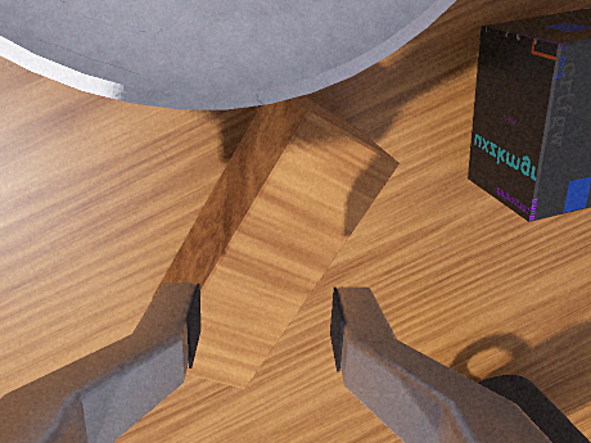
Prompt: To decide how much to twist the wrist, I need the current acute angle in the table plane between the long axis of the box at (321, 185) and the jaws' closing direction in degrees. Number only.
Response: 60

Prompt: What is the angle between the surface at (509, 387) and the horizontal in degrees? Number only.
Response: 87

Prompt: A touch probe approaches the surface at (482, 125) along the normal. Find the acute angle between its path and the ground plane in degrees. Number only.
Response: 0

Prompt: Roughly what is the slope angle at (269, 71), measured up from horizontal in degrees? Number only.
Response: 77

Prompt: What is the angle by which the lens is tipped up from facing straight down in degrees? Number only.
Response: 32

